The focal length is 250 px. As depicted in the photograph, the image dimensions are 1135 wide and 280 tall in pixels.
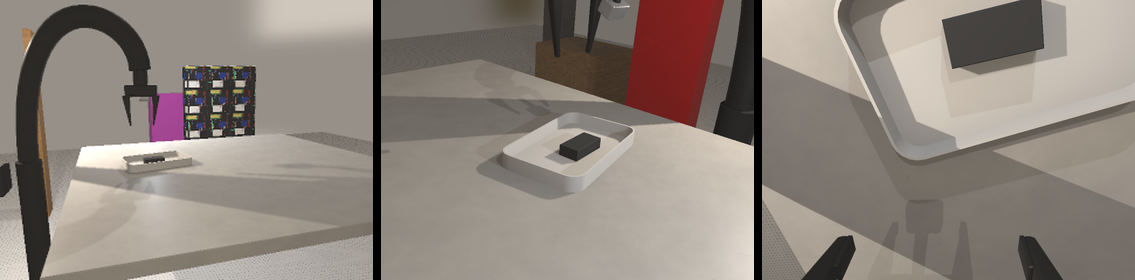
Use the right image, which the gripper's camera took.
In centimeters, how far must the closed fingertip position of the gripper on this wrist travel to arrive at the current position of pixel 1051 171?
19.8

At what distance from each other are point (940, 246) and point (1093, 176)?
0.20 m

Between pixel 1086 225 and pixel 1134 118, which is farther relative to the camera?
pixel 1086 225

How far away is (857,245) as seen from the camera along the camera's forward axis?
1.067 ft

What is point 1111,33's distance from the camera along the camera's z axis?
207mm

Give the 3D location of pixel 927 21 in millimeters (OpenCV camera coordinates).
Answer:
(-17, -97, 208)

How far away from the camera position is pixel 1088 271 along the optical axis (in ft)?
1.09

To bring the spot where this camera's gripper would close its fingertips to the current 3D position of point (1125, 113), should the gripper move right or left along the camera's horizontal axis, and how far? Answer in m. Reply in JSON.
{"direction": "right", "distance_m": 0.173}

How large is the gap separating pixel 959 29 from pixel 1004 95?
0.240 feet

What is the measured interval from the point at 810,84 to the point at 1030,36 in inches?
7.83

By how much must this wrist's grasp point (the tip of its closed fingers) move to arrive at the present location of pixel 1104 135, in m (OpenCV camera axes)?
(0.159, -0.047, 0.142)

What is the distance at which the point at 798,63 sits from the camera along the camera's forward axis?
0.751 ft

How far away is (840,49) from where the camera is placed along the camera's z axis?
0.730 ft

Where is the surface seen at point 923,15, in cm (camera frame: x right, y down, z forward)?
(-2.0, -10.1, 20.6)

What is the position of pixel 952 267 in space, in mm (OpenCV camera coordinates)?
(5, 169, 337)

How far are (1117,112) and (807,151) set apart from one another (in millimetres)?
311

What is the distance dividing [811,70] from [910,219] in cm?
19.1

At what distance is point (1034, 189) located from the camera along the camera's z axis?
279 millimetres

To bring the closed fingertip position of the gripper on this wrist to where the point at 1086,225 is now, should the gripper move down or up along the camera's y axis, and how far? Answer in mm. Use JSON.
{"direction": "down", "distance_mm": 58}

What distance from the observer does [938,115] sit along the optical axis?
0.24 m

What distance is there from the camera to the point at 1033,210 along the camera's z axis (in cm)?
29.2

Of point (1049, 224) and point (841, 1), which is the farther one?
point (1049, 224)

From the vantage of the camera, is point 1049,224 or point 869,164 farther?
point 1049,224

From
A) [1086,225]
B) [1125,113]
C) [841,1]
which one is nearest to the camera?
[841,1]

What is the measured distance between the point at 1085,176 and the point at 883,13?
0.830ft

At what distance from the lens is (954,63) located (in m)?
0.20

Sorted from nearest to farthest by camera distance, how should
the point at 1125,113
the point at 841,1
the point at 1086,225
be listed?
the point at 841,1 < the point at 1125,113 < the point at 1086,225
